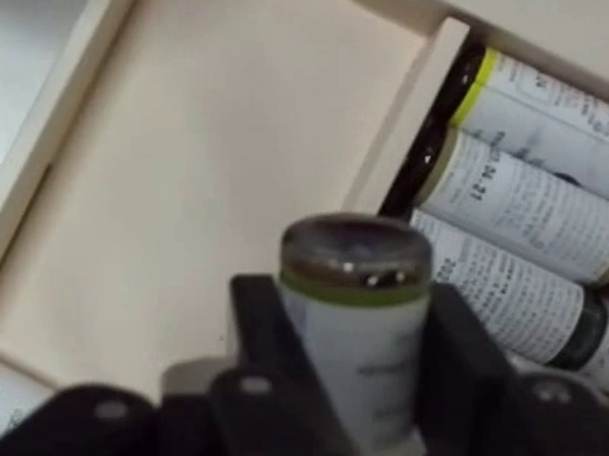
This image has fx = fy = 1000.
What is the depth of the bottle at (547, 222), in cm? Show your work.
Real size ~ 2.3 cm
Endpoints: (531, 260), (566, 181)
Size in pixels = sqrt((566 - 531)**2 + (260 - 181)**2) = 86 px
Depth = focal length * real size / size in pixels = 1000 * 2.3 / 86 = 26.7 cm
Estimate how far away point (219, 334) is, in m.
0.287
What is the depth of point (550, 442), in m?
0.115
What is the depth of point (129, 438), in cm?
11.7
